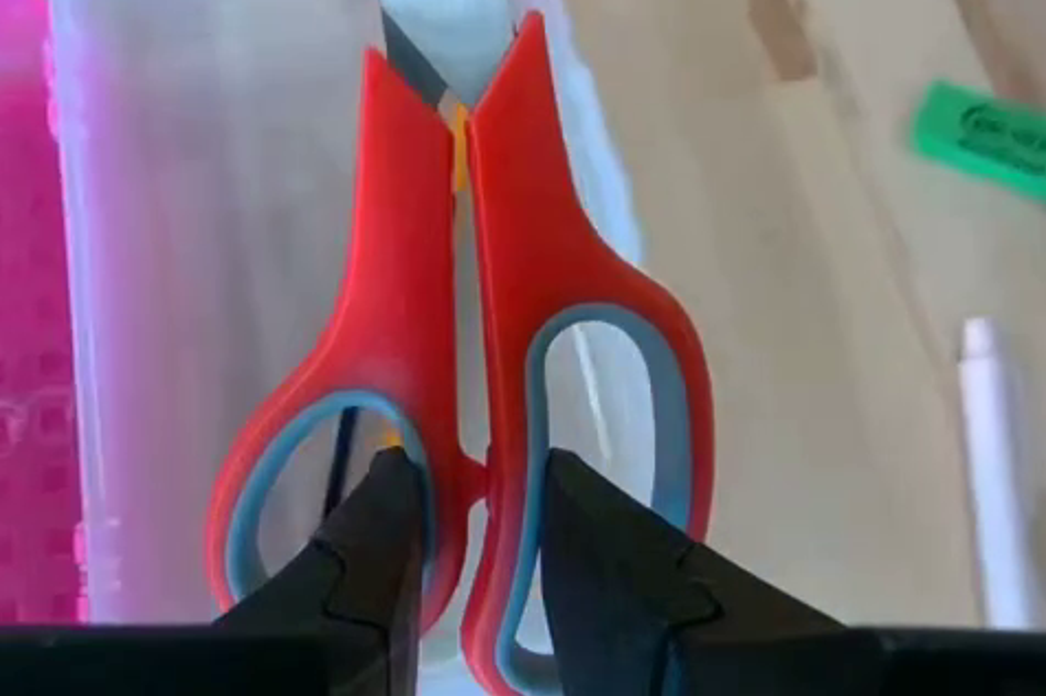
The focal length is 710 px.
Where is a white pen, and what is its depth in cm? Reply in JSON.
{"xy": [1000, 488], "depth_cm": 16.8}
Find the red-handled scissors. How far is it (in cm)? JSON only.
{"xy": [557, 279], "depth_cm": 8.8}
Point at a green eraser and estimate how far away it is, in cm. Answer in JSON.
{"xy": [981, 135], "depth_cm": 18.3}
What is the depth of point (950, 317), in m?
0.177
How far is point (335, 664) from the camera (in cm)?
4.4
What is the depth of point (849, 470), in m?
0.173
